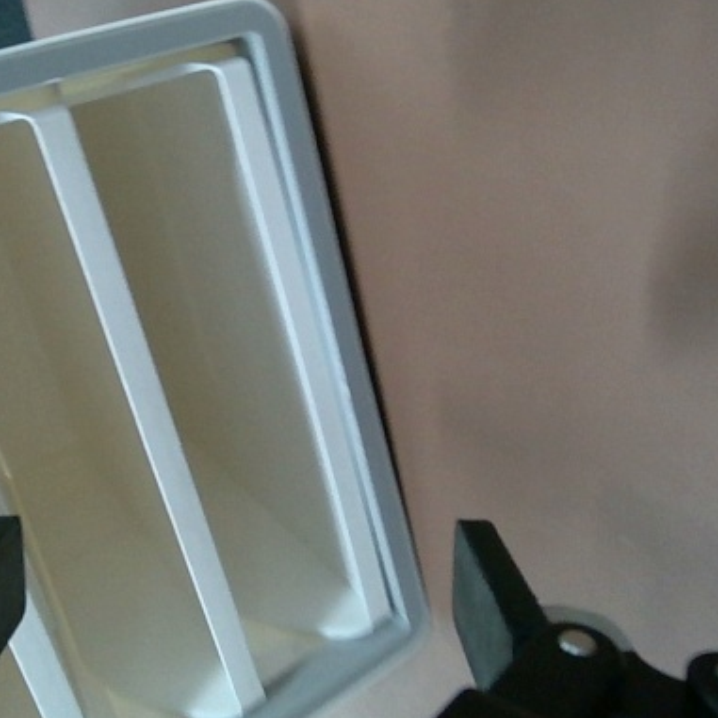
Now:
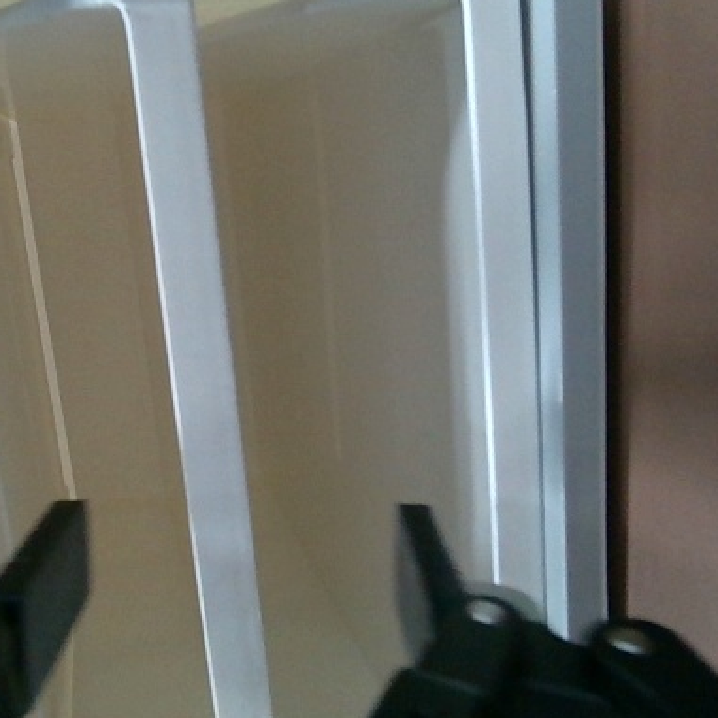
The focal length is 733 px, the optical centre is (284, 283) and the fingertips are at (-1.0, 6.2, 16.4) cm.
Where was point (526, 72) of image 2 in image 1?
[264, 115]
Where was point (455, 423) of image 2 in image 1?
[283, 357]
